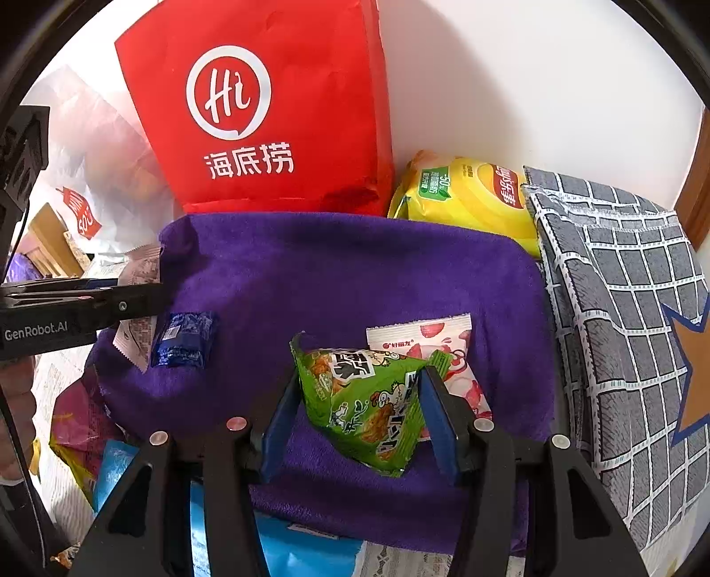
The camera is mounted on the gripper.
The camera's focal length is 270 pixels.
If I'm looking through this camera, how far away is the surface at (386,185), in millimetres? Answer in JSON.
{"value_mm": 221}

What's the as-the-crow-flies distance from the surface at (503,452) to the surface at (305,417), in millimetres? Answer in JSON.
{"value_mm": 119}

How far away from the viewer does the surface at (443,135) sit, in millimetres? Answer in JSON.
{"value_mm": 242}

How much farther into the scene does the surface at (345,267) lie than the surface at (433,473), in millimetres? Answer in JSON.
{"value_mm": 95}

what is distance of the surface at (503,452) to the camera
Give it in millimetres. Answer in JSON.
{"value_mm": 61}

